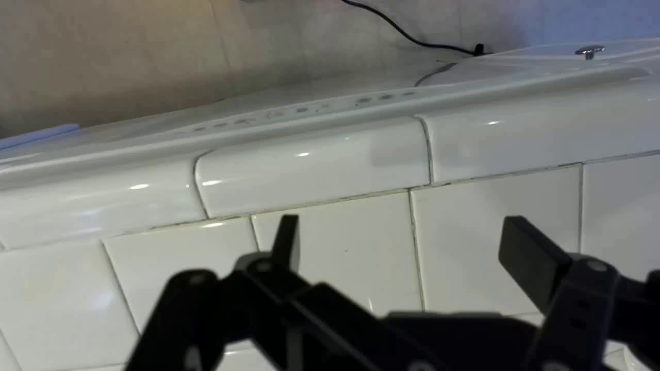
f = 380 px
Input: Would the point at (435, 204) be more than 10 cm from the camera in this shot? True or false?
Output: True.
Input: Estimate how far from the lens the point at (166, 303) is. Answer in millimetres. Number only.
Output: 98
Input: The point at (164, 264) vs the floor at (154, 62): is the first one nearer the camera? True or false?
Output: True.
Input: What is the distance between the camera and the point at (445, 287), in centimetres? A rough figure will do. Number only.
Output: 28
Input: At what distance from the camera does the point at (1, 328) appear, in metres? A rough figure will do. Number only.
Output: 0.30
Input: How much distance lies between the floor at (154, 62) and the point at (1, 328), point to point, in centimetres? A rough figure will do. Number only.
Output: 98
